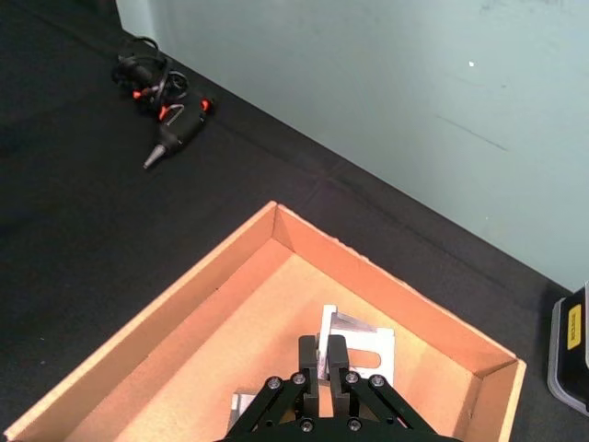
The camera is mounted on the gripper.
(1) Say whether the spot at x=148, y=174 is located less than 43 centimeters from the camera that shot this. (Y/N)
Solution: Y
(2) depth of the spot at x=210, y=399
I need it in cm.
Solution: roughly 21.7 centimeters
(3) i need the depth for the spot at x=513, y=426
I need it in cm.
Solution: roughly 23.7 centimeters
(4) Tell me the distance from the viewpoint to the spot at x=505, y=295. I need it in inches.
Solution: roughly 12.0 inches
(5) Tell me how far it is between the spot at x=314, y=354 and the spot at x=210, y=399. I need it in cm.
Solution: roughly 10.4 centimeters
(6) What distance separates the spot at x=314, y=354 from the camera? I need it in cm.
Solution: roughly 14.8 centimeters
